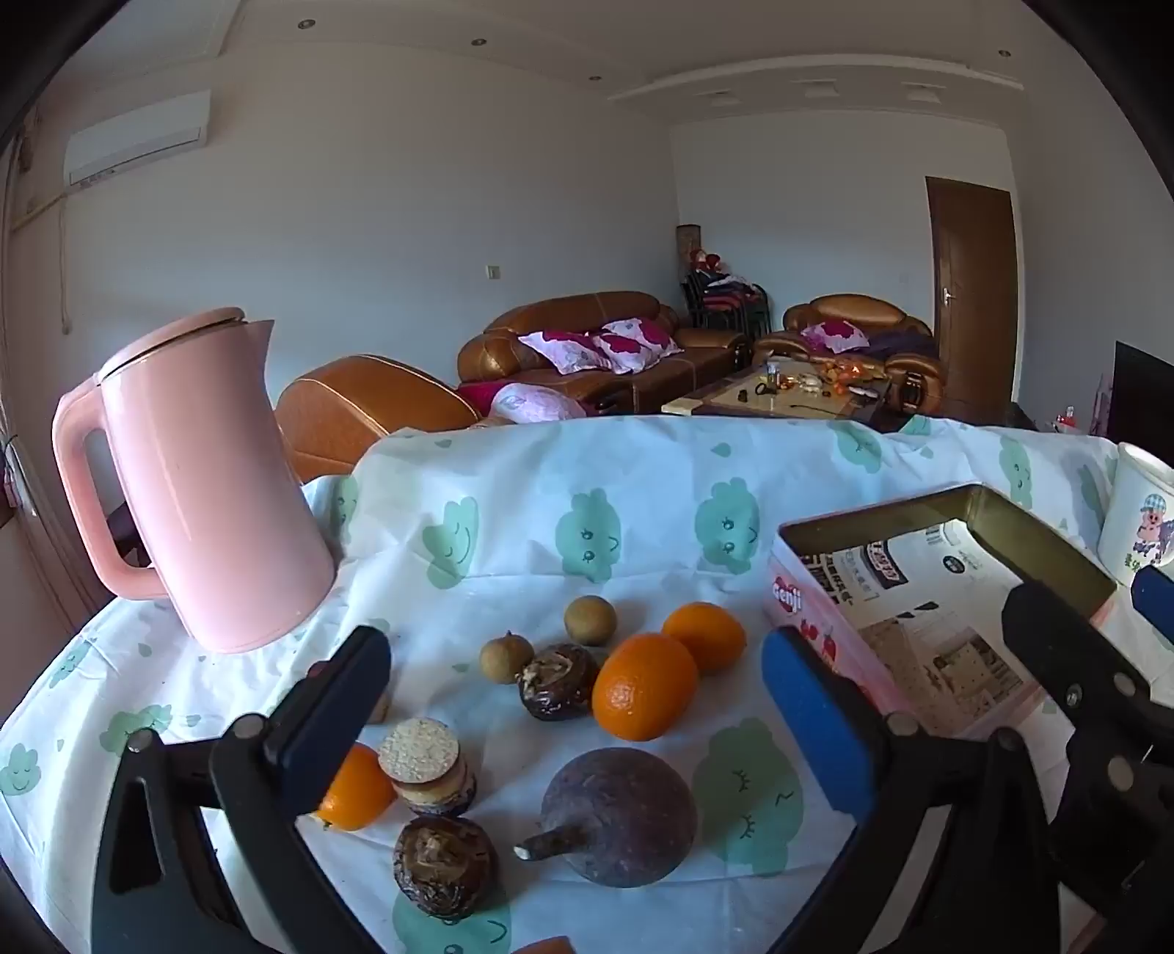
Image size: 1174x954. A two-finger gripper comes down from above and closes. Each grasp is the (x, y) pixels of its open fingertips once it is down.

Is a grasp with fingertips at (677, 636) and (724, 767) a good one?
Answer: No

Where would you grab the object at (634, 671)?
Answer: [[571, 710], [723, 706]]

